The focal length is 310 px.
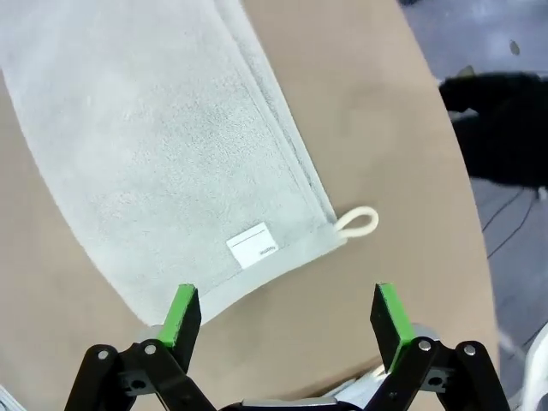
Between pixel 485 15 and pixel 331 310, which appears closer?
pixel 331 310

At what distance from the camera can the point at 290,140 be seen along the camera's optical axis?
0.700 ft

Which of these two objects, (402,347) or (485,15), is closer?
(402,347)

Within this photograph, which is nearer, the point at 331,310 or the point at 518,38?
the point at 331,310

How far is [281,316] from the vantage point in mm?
249

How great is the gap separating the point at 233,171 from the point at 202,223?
0.043 metres

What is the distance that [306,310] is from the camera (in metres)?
0.250

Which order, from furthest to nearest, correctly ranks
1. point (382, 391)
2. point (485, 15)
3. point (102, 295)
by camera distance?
point (485, 15), point (102, 295), point (382, 391)

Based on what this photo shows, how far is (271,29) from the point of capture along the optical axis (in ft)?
0.627

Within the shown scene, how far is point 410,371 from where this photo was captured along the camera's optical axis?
0.254 ft

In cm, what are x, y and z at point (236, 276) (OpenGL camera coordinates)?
(-3.0, -5.1, -23.4)

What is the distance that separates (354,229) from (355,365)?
145 millimetres

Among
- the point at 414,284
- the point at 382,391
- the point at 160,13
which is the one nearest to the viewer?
the point at 382,391

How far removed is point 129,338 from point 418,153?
290 millimetres

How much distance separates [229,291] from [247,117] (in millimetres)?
132

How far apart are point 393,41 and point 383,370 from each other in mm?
299

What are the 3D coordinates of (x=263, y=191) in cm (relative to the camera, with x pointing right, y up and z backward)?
(-0.9, 1.3, -22.0)

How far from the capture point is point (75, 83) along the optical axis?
18.2 cm

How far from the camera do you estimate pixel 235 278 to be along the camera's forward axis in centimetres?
23.4

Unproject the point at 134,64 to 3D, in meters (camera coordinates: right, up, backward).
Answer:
(-0.099, 0.101, -0.185)

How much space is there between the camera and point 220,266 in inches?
9.07

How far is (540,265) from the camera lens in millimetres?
1334

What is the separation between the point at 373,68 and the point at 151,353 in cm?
22.3
